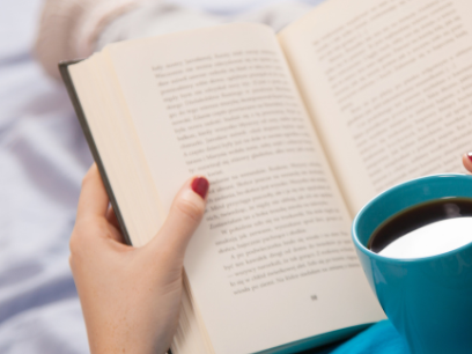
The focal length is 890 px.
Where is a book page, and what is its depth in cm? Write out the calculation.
Pixel: (253, 187)
Endpoints: (181, 35), (309, 333)
Size in the image = √((309 - 181)² + (333 - 35)²) = 324 px
Actual size ≈ 20.5 cm
Distance from the camera = focal length · actual size / size in the image = 890 · 20.5 / 324 = 56.3 cm
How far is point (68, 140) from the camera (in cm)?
88.6
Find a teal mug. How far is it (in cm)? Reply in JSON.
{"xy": [447, 280], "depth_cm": 45.2}
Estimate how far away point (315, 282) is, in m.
0.550
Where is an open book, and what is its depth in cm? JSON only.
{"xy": [301, 144], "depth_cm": 59.2}
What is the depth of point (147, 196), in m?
0.550
